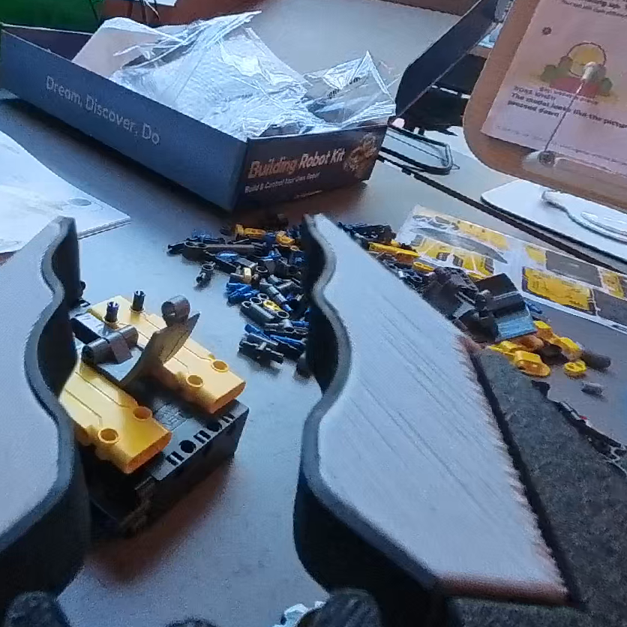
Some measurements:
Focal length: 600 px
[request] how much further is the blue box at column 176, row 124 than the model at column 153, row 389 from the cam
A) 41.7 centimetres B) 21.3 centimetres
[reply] B)
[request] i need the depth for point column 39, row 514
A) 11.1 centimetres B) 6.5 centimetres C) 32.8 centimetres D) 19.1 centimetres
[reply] B)
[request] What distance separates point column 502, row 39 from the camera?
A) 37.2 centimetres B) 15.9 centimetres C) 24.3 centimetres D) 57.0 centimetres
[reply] D)
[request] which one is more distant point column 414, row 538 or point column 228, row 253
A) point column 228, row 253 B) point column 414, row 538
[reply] A)
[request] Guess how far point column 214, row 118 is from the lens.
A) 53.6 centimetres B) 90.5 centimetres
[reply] A)
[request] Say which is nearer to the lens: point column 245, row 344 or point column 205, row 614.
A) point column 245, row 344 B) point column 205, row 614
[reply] B)
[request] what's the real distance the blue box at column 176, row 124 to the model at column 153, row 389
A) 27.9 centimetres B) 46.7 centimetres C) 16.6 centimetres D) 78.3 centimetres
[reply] A)
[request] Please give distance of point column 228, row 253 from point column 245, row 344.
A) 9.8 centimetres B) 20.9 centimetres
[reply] A)
